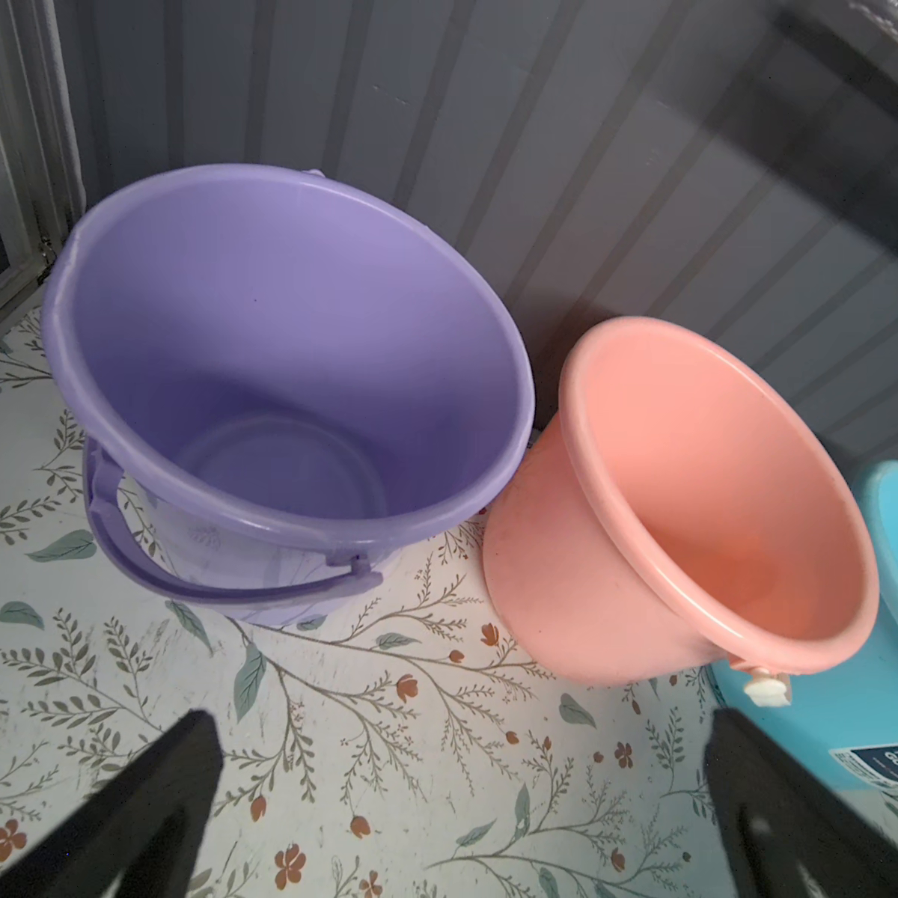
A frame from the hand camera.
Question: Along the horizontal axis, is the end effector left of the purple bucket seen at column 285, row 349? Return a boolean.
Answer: false

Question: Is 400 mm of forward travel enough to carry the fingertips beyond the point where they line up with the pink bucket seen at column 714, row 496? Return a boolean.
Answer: true

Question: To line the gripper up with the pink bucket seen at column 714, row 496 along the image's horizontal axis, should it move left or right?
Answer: right

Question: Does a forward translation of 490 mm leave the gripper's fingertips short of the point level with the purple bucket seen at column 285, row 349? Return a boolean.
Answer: false

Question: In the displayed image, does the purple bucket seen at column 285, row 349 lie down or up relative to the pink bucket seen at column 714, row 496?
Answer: up

